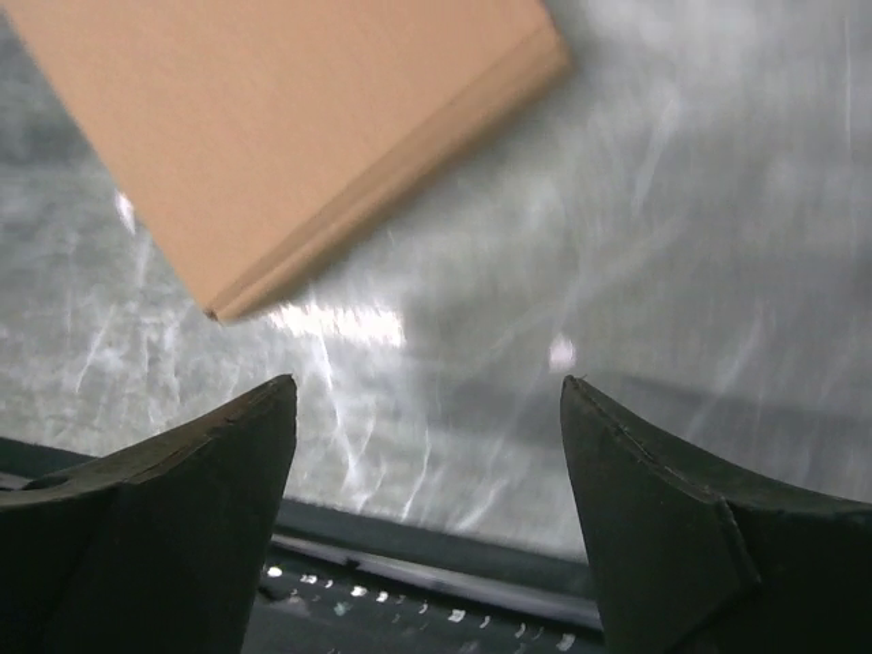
[INFO] fingertip-to-box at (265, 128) distance: 9 centimetres
